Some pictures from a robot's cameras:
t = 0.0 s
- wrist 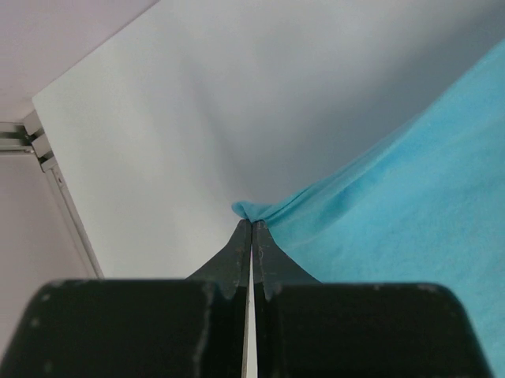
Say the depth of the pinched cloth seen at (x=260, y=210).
150 mm.
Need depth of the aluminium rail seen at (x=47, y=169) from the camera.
370 mm.
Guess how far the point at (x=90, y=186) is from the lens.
325 mm.
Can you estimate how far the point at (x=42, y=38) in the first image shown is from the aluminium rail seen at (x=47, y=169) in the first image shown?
166 mm.
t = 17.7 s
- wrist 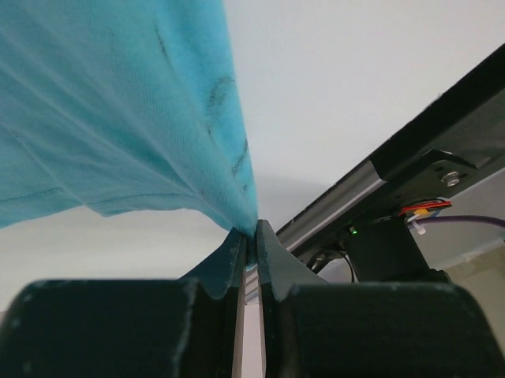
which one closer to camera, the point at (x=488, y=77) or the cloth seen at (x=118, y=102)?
The cloth seen at (x=118, y=102).
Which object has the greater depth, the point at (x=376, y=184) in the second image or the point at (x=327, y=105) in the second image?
The point at (x=376, y=184) in the second image.
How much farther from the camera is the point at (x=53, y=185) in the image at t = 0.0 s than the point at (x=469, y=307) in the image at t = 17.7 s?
344 mm.
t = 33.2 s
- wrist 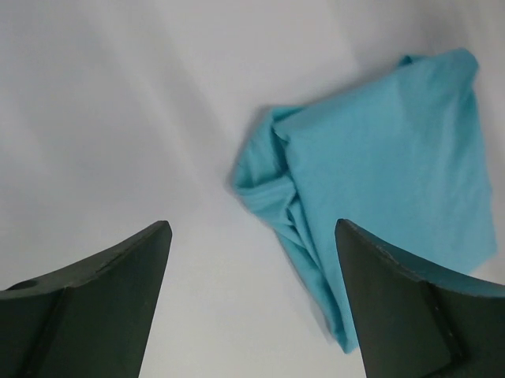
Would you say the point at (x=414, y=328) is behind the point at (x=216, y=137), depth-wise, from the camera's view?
No.
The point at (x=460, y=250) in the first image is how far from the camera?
193 mm.
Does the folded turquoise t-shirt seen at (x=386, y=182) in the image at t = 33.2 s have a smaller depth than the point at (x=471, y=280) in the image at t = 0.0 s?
No.
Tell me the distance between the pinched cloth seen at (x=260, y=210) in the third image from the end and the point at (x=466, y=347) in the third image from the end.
121 mm.
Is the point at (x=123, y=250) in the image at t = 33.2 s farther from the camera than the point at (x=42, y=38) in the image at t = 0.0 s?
No.
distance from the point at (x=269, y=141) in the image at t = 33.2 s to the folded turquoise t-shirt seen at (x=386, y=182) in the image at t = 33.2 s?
116 mm.
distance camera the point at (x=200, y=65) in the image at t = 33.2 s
223 mm.
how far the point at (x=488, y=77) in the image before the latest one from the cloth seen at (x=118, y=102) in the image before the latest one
206 mm.
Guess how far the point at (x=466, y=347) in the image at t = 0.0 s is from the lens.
30 mm.
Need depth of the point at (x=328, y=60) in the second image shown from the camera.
139 mm.
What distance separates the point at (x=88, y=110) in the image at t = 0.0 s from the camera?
310 mm.
